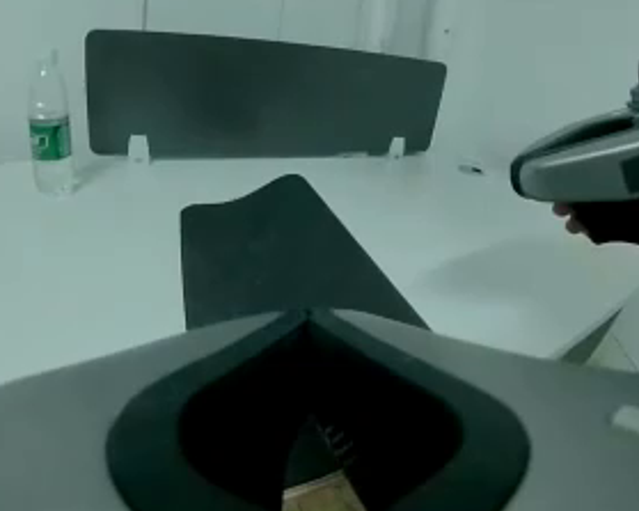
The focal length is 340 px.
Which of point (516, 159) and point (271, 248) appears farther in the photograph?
point (271, 248)

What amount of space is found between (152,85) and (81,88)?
0.192m

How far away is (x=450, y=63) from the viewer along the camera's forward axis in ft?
2.559

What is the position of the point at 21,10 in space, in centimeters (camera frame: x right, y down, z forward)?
(-58.5, -42.9, 41.5)

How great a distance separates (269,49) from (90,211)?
1.400 ft

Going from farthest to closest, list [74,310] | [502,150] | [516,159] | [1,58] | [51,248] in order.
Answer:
[502,150] > [1,58] > [51,248] > [74,310] > [516,159]

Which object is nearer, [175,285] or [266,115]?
[175,285]

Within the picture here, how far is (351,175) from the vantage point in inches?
28.05

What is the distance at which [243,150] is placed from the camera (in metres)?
0.676

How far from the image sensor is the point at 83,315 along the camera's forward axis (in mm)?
310

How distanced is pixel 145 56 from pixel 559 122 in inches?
38.22

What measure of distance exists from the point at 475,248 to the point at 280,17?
62.3 centimetres

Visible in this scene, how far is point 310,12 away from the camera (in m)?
0.651

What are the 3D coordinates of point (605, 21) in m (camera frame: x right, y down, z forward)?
(0.699, -0.492, 0.557)

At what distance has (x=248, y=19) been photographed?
0.614m

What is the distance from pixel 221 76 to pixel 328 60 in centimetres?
22.5

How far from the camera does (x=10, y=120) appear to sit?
527 millimetres

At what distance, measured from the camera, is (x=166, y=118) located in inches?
22.47

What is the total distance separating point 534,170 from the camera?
0.572 feet

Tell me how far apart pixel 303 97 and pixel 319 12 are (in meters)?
0.233

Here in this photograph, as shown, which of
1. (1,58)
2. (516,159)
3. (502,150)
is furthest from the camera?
(502,150)

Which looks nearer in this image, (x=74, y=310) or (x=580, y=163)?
(x=580, y=163)

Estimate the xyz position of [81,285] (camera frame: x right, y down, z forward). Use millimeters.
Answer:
(-254, 45, 338)
